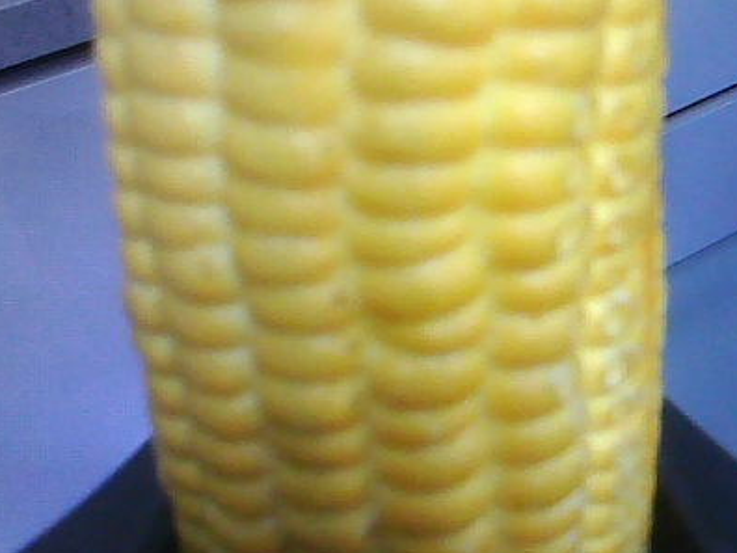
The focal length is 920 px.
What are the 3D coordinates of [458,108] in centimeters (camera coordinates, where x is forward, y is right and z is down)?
(6.6, 0.7, -1.2)

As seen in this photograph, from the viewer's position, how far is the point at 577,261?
7.4 centimetres

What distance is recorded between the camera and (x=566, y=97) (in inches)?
2.70

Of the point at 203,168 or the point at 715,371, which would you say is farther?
the point at 715,371

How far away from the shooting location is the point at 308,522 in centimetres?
7.8

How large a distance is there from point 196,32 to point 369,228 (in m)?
0.019

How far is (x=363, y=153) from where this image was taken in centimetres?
6.6

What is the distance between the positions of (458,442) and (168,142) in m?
0.033

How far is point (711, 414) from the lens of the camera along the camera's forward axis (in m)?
1.278

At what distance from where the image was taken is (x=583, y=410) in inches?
3.11

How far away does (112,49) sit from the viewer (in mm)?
73

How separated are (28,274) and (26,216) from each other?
5.4cm

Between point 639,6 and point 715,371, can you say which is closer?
point 639,6

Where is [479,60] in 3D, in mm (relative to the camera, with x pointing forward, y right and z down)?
(65, 8, -16)

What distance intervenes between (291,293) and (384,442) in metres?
0.014

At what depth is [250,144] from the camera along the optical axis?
67 mm

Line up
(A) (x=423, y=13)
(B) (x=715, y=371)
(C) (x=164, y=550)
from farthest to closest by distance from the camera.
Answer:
(B) (x=715, y=371) → (C) (x=164, y=550) → (A) (x=423, y=13)

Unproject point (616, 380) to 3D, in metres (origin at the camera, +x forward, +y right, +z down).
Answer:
(0.081, 0.022, 0.009)

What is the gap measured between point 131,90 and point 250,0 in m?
0.013

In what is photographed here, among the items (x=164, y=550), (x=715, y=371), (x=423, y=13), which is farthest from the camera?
(x=715, y=371)

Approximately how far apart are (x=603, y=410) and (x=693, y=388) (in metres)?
1.312

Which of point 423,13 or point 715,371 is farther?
point 715,371

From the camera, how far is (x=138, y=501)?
9.2 cm
